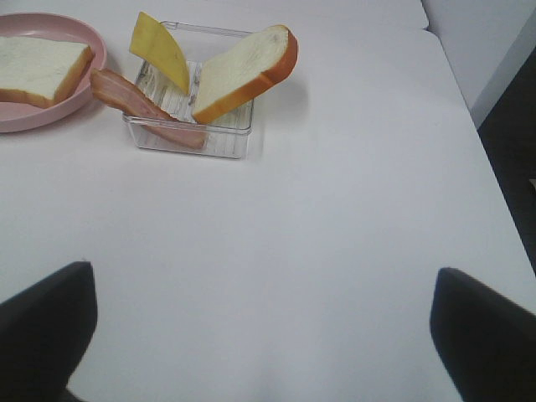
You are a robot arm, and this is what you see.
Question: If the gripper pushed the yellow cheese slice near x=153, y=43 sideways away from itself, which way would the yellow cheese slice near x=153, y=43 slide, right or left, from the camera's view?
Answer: left

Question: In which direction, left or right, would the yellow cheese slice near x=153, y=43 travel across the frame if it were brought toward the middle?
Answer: right

